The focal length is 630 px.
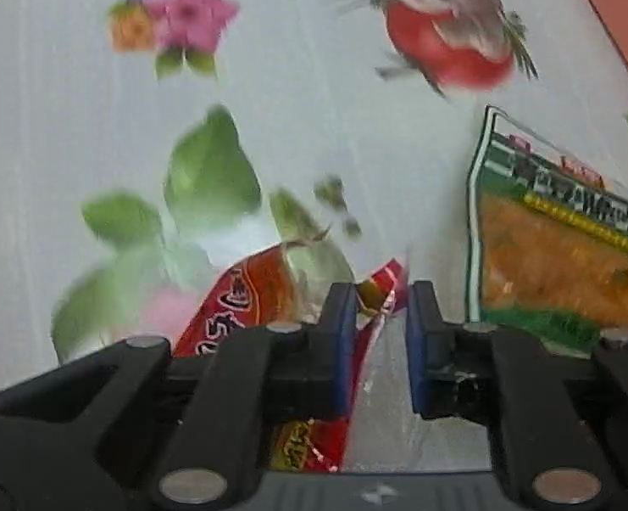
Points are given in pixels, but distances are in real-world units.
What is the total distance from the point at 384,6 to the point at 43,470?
266 millimetres

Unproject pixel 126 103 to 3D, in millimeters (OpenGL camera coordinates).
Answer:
(-75, 57, -238)

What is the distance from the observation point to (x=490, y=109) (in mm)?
265

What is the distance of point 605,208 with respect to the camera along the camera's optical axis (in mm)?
248

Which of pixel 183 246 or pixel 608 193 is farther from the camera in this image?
pixel 608 193

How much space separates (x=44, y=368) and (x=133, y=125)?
9.8cm

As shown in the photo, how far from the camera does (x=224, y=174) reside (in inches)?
9.36

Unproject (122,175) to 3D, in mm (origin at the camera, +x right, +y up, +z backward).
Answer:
(-72, 28, -229)

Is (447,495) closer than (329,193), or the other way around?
(447,495)

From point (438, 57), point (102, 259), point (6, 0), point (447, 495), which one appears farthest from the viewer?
point (438, 57)

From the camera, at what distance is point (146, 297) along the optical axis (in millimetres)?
217

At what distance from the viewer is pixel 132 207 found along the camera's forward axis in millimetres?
226

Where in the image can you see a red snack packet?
(247, 295)

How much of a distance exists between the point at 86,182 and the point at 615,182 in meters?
0.22

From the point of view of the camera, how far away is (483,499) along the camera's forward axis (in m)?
0.06

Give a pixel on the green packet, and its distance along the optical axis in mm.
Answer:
(577, 244), 239 mm

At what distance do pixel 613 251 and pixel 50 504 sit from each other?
0.24m

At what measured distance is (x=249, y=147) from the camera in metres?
0.24

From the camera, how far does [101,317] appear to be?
211 mm
